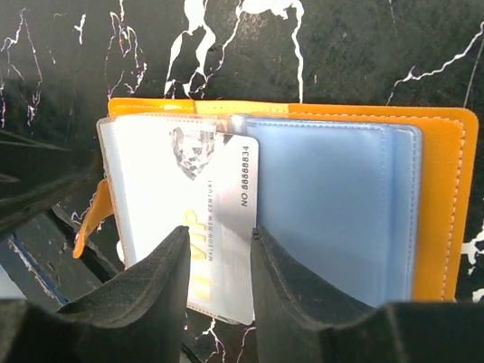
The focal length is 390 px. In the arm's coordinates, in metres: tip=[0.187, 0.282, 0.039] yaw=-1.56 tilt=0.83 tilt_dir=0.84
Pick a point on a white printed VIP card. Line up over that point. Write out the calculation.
White printed VIP card: pixel (182, 167)
Going straight down, the gripper lands at: (231, 225)
Offset right in the image ≈ -0.020 m
Offset up in the image ≈ 0.021 m
Image right, in the arm's axes = (cos(yaw), sin(yaw)) = (cos(-1.56), sin(-1.56)) = (0.011, -1.000)
Image up, in the arm's axes = (-sin(yaw), cos(yaw)) = (1.000, 0.011)
Move = offset right · image right + offset up · image up = -0.020 · (0.011, -1.000) + 0.021 · (1.000, 0.011) = (0.021, 0.020) m
New position = tip + move = (0.187, 0.282) + (0.021, 0.020) = (0.208, 0.302) m
Length of the move = √(0.021² + 0.020²) = 0.029 m
Already lined up (within 0.02 m)? 0.029 ≥ 0.02, so no
